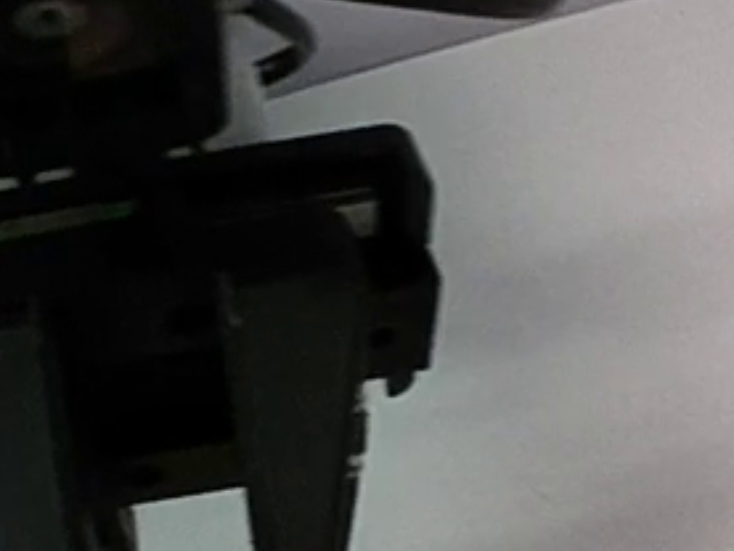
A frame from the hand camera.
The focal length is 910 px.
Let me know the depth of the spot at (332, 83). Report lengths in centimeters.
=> 65.2 cm.
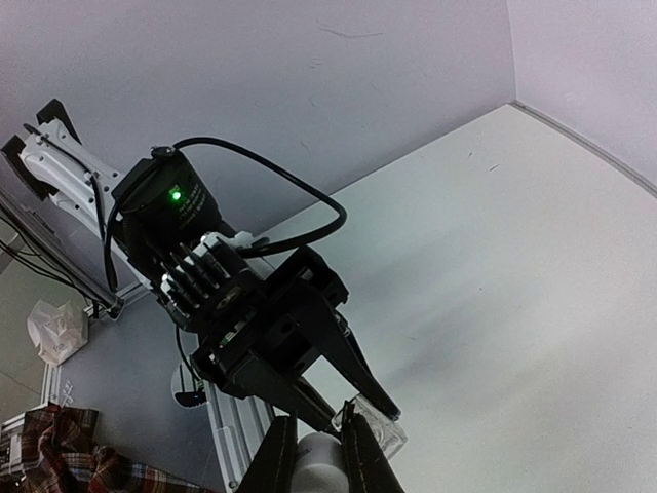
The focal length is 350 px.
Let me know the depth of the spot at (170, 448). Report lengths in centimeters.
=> 44.6 cm.
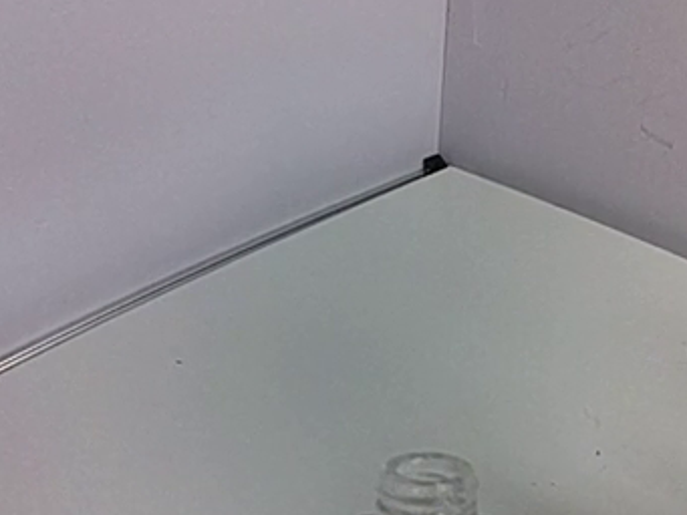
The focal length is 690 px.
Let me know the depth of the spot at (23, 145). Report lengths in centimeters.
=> 54.6 cm.
